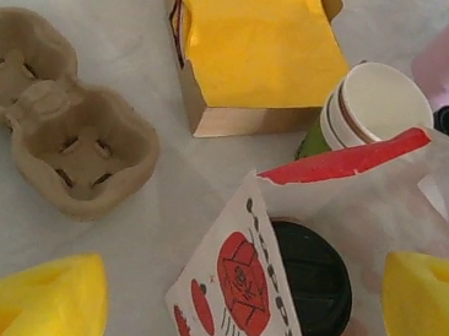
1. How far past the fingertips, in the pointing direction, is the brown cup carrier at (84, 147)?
Roughly 306 millimetres
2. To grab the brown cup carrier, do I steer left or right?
Left
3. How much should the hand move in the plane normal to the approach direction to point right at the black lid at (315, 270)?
51 millimetres to the right, then 174 millimetres down
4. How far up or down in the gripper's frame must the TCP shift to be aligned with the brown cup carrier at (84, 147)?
161 millimetres down
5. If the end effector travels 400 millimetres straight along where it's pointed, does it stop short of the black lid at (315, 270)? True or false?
False
